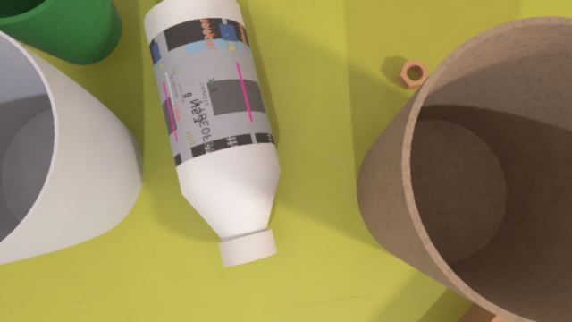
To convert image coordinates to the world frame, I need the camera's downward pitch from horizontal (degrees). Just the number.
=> 83
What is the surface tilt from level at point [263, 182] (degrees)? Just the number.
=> 51
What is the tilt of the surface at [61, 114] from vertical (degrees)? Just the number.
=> 1
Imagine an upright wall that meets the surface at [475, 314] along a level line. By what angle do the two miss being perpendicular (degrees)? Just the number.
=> 90
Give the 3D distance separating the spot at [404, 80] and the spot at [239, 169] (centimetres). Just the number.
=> 12.4
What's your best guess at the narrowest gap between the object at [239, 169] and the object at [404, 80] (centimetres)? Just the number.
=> 8.8
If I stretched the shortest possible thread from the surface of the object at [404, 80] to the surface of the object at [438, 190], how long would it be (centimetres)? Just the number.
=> 1.9
